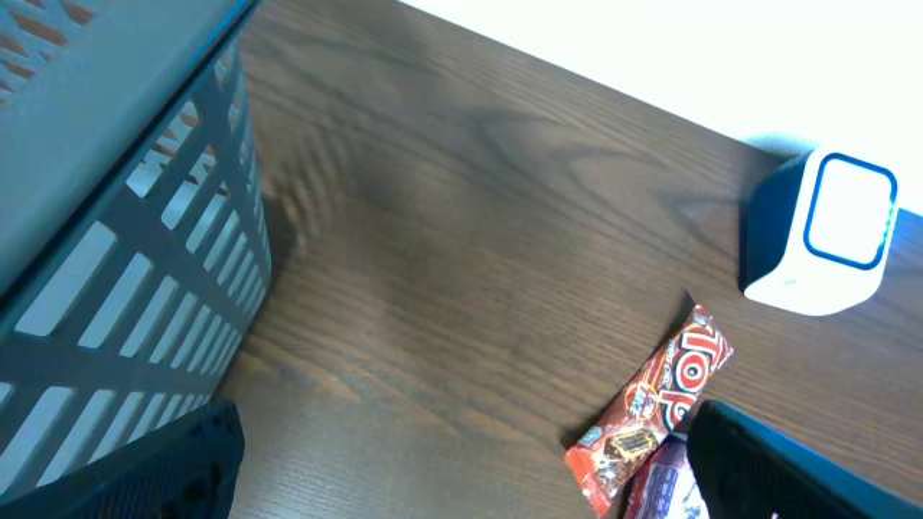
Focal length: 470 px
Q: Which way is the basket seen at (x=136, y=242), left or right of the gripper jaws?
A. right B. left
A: B. left
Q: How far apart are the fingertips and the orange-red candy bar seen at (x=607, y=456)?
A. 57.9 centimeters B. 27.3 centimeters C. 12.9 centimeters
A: B. 27.3 centimeters
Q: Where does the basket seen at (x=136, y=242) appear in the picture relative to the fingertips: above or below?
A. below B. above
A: B. above
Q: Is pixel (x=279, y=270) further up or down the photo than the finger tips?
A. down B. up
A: B. up
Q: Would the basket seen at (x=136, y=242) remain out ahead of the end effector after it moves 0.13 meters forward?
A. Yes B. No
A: B. No
